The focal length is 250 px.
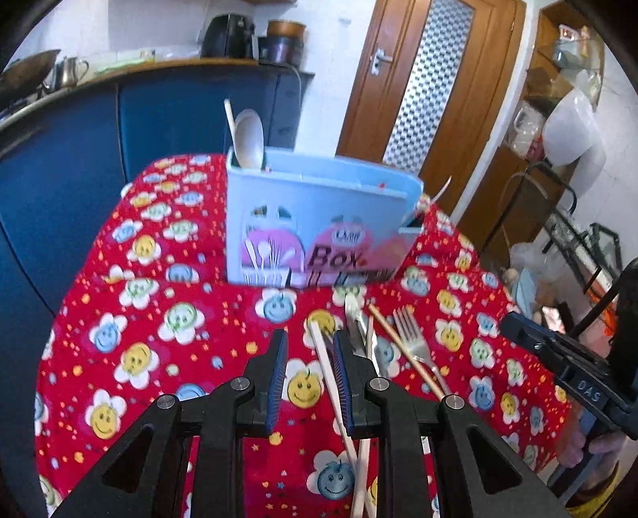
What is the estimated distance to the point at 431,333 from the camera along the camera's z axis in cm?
22.3

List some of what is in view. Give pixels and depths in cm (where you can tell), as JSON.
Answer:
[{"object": "metal fork", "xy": [412, 335], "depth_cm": 21.7}, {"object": "metal rack", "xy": [576, 238]}, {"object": "white spoon", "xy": [248, 138], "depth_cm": 18.4}, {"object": "red flowered tablecloth", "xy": [157, 319], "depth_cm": 17.3}, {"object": "light blue utensil box", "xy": [318, 222], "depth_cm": 19.2}, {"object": "metal knife", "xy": [356, 323], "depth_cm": 21.3}]

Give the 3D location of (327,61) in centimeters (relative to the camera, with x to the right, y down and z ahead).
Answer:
(6.3, -121.3, 116.7)

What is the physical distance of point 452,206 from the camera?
146.1cm

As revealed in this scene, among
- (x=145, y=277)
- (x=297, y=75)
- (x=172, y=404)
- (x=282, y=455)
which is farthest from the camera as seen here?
(x=297, y=75)

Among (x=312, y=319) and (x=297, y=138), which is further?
(x=297, y=138)

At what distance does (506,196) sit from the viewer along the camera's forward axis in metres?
0.952

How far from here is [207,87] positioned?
2.036ft

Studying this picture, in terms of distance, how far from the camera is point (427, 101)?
3.733 feet

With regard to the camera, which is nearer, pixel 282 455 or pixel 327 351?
pixel 282 455

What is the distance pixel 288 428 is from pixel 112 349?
154mm

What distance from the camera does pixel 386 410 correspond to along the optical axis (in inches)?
2.50

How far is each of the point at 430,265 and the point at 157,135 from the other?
2.487 ft

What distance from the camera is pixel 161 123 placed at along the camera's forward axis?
0.534 metres

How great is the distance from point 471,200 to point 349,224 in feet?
4.821

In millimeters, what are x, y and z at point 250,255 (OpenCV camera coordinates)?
(-57, -3, 200)

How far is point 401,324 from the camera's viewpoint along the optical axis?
224 mm

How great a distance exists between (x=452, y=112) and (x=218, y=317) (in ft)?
5.146
